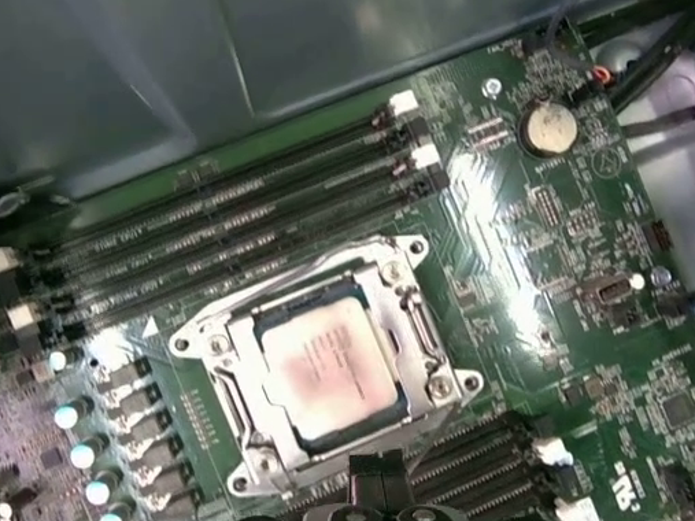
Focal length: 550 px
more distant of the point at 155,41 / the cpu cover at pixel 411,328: cpu cover at pixel 411,328
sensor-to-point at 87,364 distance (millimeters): 196
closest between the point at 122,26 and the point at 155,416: point at 122,26
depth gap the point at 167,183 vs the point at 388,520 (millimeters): 88
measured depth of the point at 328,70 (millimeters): 178
